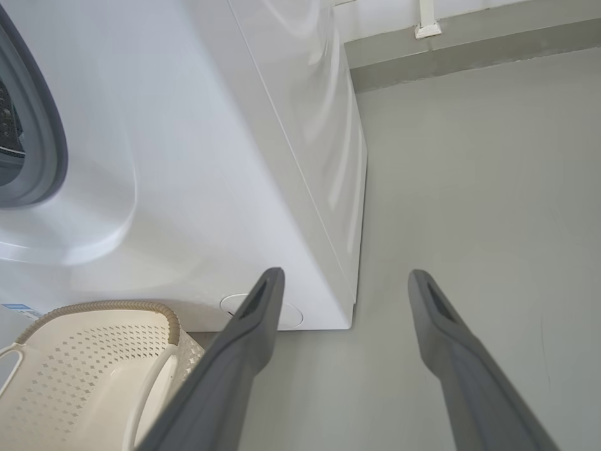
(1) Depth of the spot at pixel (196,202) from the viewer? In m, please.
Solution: 0.261 m
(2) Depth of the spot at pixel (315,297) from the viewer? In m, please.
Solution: 0.350 m
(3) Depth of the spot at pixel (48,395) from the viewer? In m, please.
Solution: 0.470 m
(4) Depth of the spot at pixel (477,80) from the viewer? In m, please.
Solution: 0.771 m
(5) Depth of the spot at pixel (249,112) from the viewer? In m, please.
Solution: 0.208 m
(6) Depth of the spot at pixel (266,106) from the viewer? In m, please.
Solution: 0.229 m
